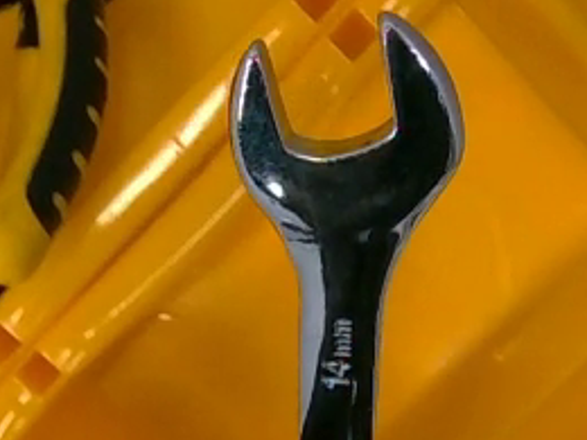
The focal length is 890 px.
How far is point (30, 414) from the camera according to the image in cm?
17.6

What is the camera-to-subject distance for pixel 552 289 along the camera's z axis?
9.47 inches

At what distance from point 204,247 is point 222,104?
0.027 meters

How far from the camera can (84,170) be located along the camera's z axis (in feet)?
0.529

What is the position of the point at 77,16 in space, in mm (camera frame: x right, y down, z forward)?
(-38, -36, 167)

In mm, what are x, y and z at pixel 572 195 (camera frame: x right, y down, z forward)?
(75, -7, 238)

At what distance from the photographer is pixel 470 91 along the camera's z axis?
236mm

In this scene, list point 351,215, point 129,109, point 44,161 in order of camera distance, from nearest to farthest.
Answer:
1. point 351,215
2. point 44,161
3. point 129,109

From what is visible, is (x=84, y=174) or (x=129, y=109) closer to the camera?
(x=84, y=174)

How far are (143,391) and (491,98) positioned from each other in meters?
0.124

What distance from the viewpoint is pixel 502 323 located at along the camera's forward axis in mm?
242

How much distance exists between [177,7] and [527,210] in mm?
105

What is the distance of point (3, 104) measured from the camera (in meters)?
0.243

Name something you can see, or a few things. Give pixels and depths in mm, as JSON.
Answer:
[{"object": "silver wrench", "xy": [339, 229], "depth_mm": 119}]

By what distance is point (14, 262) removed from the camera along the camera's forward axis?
149mm

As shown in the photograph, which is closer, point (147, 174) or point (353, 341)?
point (353, 341)

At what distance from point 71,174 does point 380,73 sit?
59 millimetres

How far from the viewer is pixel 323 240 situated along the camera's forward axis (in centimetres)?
11.9
